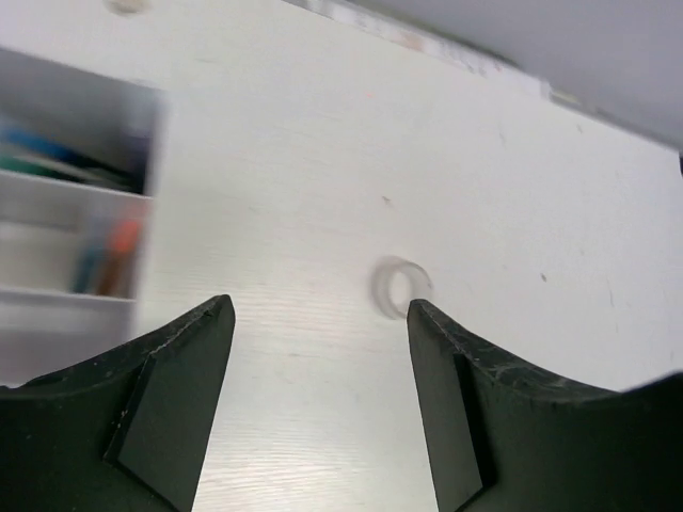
Guess how far the translucent white compartmented organiser tray seen at column 149, row 160 is from the lens.
1: 11 centimetres
2: 21 centimetres
2: 21 centimetres
Give me the depth of point column 491, row 37.
1: 22 centimetres
2: 47 centimetres
2: 47 centimetres
Please tell me the depth of point column 555, row 307 as seen from the camera.
1: 146 centimetres
2: 262 centimetres
3: 82 centimetres
4: 46 centimetres
4: 46 centimetres
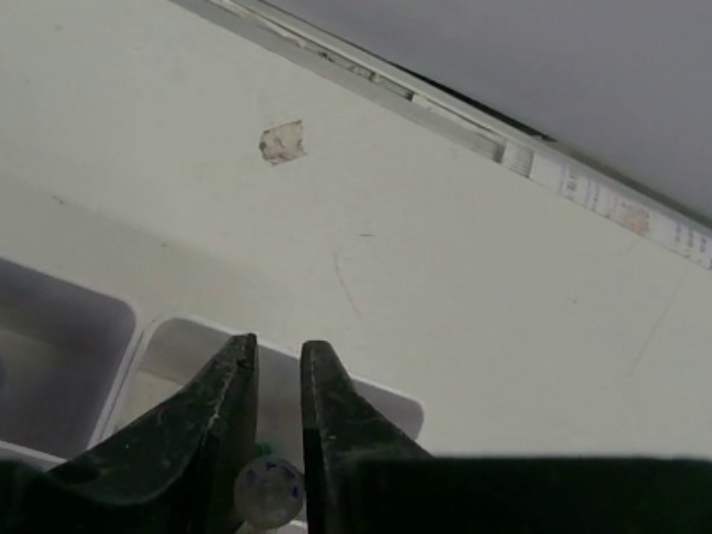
Guess how far point column 462, row 430 is from the lens.
1: 82 centimetres
2: 38 centimetres
2: 38 centimetres
Give me the depth of the dark pen seen at column 267, row 493.
1: 7 centimetres
2: 10 centimetres
2: 10 centimetres
Please tell me the depth of the tray seen at column 43, row 350 as seen from the camera.
1: 29 centimetres
2: 52 centimetres
1: 29 centimetres
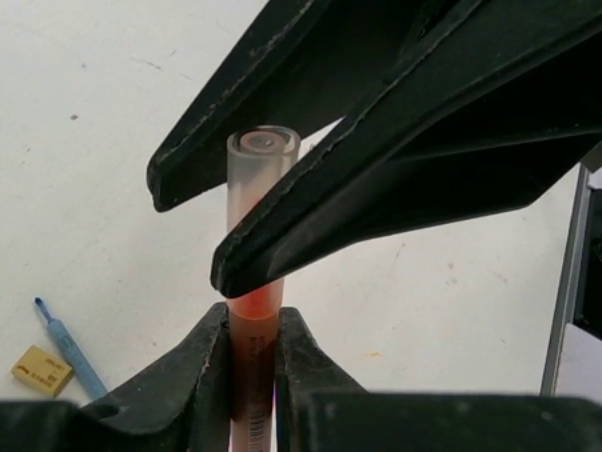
Guess how far the orange highlighter seen at column 251, row 375 is from the lens.
1: 12 centimetres
2: 18 centimetres
1: 12 centimetres
Give me the depth of the brass clip seen at column 42, row 370.
1: 19 centimetres
2: 33 centimetres
2: 33 centimetres
Please tell me the depth of the blue pen seen at column 72, row 348 as seen from the camera.
1: 16 centimetres
2: 35 centimetres
2: 35 centimetres
